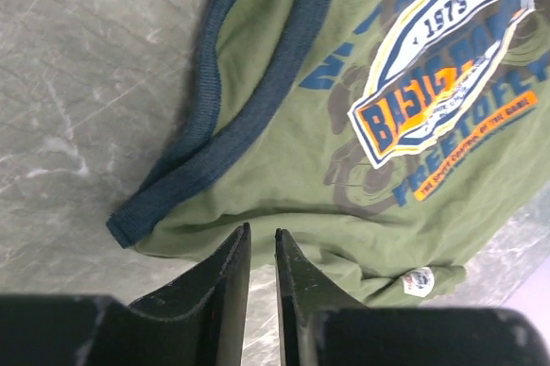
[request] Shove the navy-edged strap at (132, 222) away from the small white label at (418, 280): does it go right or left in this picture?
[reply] left
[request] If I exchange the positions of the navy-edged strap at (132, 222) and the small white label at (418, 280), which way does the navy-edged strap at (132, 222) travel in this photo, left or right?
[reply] right
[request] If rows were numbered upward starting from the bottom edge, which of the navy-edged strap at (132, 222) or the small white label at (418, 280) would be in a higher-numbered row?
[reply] the navy-edged strap
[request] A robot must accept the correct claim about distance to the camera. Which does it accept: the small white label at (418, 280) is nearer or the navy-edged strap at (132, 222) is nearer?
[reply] the navy-edged strap is nearer
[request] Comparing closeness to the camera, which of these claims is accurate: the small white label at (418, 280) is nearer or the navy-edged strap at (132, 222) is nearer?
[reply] the navy-edged strap is nearer
